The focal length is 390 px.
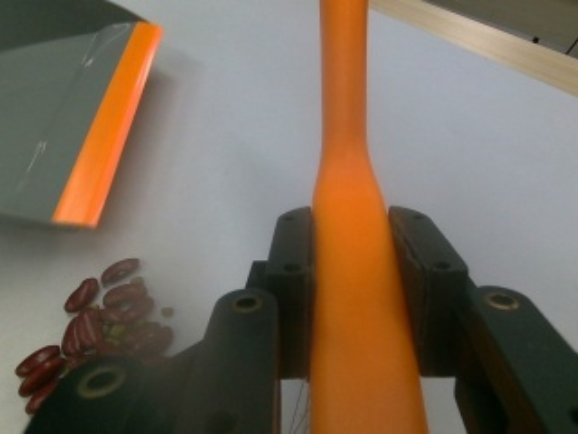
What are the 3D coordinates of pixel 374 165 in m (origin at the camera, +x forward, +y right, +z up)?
(0.222, 0.049, 0.029)

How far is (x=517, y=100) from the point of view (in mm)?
258

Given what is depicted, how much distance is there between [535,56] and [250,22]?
10.17 inches

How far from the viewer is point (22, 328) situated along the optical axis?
16.6 centimetres

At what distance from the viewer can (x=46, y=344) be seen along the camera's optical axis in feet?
0.529

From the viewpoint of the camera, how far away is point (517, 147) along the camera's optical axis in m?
0.227

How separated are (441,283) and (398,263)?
0.056ft

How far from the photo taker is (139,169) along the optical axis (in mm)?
228

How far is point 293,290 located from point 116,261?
13.6 cm

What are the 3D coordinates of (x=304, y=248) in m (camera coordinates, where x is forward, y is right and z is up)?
(0.087, 0.004, -0.007)

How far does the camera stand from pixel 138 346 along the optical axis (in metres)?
0.157

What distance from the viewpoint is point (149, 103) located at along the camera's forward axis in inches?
10.71

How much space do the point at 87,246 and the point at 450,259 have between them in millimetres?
173

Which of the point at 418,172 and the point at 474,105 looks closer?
the point at 418,172

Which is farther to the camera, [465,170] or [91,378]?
[465,170]

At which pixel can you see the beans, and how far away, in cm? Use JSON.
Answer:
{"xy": [102, 320], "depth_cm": 16.5}

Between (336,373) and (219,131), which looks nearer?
(336,373)

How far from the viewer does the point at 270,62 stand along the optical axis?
0.998 feet
